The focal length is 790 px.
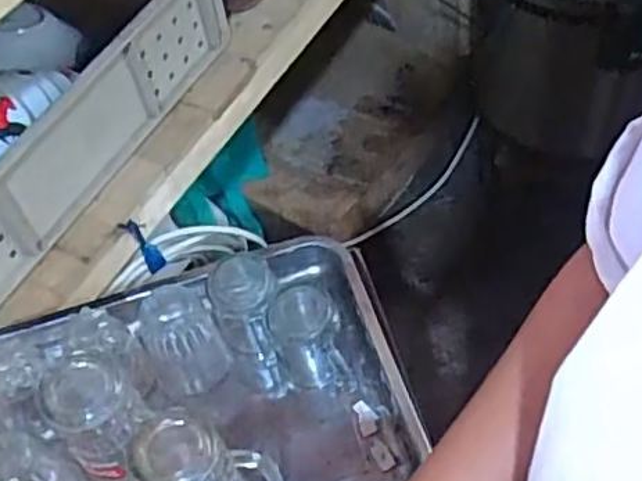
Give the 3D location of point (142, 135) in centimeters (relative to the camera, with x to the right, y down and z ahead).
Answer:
(-21.7, -12.7, 96.5)

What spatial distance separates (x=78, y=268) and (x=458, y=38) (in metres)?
1.13

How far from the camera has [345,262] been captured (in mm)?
765

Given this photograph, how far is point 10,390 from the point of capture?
65.5 centimetres

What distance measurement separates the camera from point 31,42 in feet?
3.32

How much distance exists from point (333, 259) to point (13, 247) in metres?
0.34

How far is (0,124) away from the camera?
0.82m

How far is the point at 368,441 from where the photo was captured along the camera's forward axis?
68.8 cm

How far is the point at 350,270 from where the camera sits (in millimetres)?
763

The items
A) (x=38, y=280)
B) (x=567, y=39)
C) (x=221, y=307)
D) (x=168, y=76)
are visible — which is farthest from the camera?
(x=567, y=39)

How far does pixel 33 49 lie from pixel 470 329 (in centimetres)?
94.5

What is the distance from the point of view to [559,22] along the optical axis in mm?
1139

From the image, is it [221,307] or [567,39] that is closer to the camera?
[221,307]

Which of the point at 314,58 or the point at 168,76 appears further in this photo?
the point at 314,58

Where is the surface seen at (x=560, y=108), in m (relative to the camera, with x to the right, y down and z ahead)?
(0.375, -0.206, 1.239)

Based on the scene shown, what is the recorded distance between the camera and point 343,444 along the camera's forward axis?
2.267 ft

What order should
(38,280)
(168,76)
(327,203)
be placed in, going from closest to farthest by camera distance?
1. (38,280)
2. (168,76)
3. (327,203)

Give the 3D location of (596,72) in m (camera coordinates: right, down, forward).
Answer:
(0.405, -0.246, 1.165)

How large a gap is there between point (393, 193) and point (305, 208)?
0.605 feet

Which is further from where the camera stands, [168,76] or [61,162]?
[168,76]

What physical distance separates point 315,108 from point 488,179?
0.39m

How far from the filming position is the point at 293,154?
1.54 m

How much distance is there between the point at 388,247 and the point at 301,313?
877 millimetres
